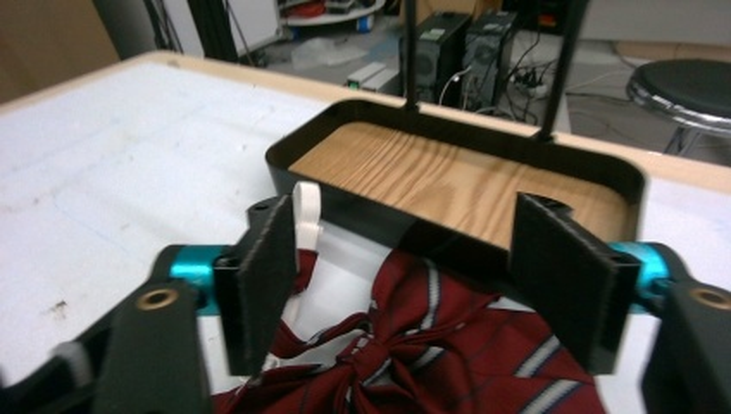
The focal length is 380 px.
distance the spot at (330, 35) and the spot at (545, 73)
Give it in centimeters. Approximately 143.9 centimeters.
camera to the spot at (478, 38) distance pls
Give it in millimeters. I'd estimate 1446 millimeters.
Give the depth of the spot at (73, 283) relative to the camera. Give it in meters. Its depth is about 0.201 meters.
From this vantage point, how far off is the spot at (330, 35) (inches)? 100.8 inches, roughly.
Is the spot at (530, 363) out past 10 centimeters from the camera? yes
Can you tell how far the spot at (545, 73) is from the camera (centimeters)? 182.5 centimeters or so.
